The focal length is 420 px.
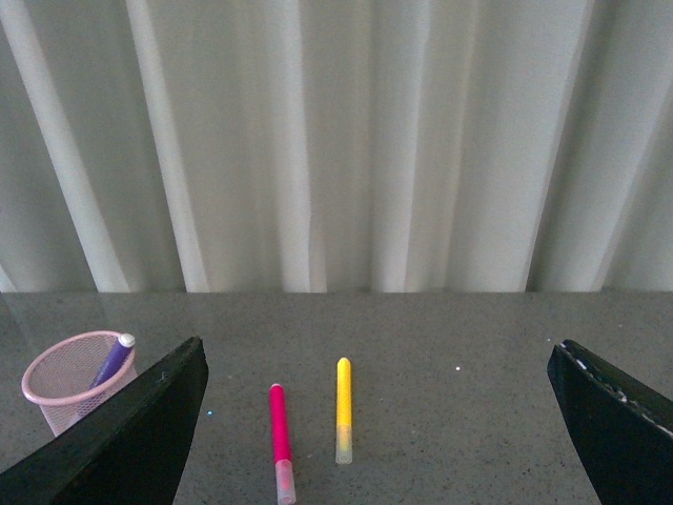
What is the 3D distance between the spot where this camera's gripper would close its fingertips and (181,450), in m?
0.046

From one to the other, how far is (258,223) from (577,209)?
1.546ft

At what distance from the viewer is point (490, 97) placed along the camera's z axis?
0.531 meters

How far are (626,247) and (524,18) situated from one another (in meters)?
0.386

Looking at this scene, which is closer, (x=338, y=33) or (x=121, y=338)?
(x=121, y=338)

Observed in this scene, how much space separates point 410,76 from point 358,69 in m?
0.069

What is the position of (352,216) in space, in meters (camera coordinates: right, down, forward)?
(0.024, -0.062, 0.631)

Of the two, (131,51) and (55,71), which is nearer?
(55,71)

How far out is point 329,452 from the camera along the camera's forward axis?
403mm

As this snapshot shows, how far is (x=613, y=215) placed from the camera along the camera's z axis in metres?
0.571

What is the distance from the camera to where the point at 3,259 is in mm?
631

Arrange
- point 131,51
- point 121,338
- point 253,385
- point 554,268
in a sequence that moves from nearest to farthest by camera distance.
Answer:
1. point 121,338
2. point 253,385
3. point 131,51
4. point 554,268

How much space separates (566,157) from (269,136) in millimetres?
407

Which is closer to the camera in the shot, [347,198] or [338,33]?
[338,33]

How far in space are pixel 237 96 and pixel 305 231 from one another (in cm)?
20.2

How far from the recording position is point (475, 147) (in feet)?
1.876

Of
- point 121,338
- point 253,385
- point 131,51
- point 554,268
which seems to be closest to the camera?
point 121,338

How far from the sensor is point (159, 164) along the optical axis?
0.553m

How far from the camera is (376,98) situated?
539mm

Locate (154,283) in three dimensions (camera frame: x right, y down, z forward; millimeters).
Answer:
(-305, 43, 696)

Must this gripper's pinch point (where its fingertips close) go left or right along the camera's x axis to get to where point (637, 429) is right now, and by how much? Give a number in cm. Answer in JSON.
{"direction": "right", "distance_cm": 4.5}

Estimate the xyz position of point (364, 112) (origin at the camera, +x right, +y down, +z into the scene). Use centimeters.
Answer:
(3.6, -19.3, 55.3)

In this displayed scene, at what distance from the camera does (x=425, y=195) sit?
58.3cm

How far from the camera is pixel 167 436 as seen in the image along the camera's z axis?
0.269 ft

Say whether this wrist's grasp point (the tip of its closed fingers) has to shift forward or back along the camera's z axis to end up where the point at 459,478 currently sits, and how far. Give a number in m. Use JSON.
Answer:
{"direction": "forward", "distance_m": 0.278}

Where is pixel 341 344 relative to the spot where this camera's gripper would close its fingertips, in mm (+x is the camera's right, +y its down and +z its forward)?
(-2, 90, 442)

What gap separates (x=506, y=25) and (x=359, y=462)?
50.5 centimetres
